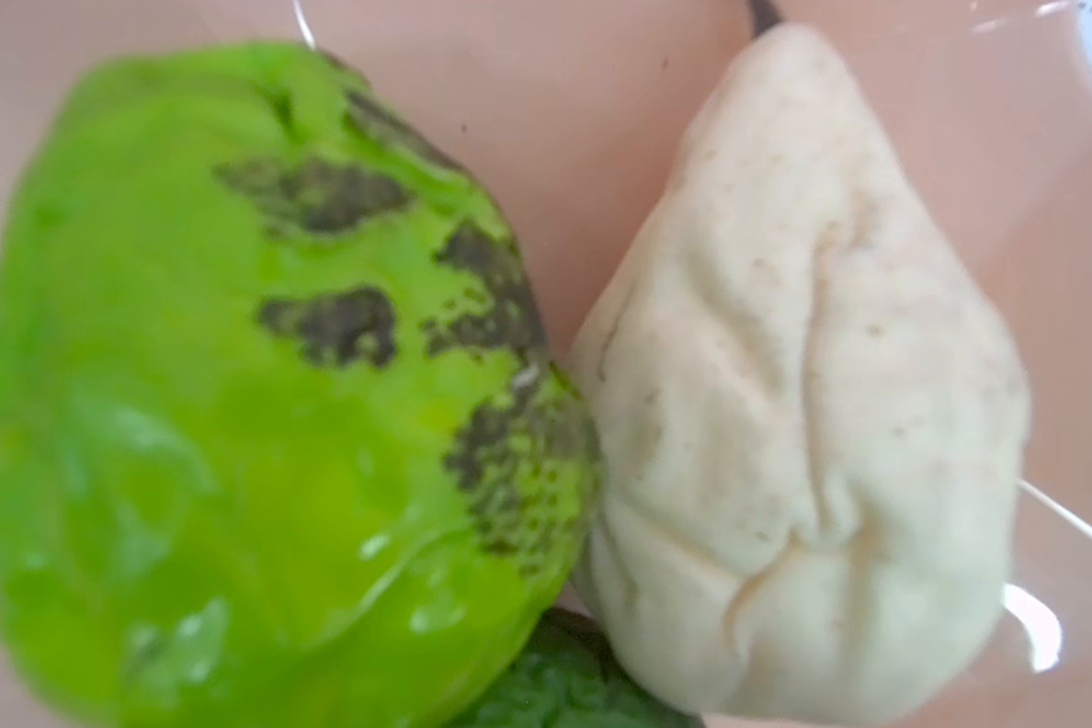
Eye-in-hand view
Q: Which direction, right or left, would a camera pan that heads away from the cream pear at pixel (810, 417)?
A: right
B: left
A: B
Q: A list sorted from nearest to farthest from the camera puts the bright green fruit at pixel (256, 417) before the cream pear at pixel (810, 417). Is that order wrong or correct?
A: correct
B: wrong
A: A
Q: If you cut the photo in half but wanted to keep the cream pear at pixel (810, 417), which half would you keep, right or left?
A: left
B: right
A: B
